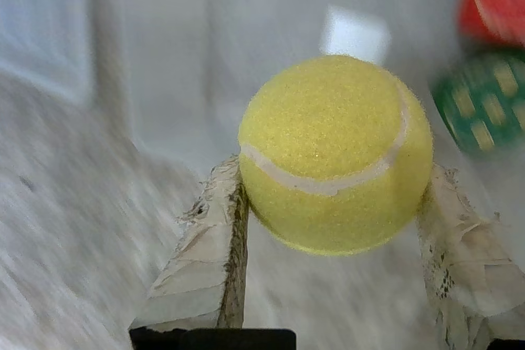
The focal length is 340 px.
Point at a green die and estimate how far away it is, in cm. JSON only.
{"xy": [493, 101], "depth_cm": 18.3}
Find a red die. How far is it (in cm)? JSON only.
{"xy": [507, 20], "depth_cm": 16.8}
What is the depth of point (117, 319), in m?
0.534
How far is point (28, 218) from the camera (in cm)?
50.9
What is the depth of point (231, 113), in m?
0.306
